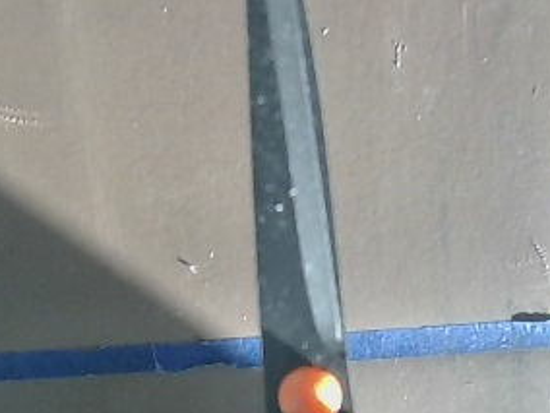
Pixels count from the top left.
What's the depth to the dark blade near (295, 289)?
~145 millimetres
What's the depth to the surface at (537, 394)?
~285 millimetres
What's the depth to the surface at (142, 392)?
~283 millimetres
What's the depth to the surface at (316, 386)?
~142 millimetres
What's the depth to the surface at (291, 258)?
~145 millimetres
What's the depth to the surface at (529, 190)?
~281 millimetres
